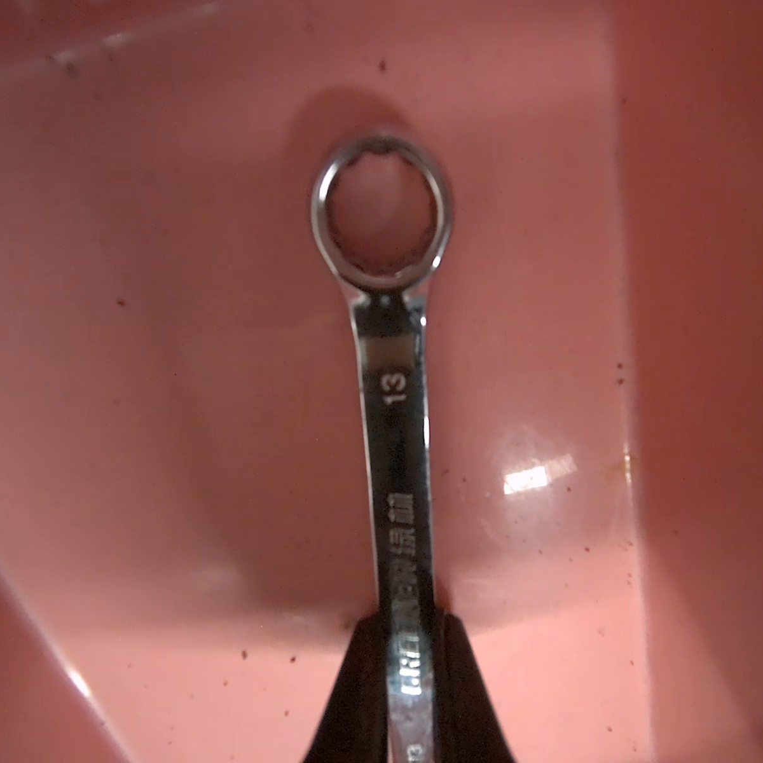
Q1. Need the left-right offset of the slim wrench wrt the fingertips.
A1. 4 millimetres to the left

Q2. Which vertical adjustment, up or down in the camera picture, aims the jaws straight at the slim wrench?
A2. up

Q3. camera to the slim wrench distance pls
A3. 67 millimetres

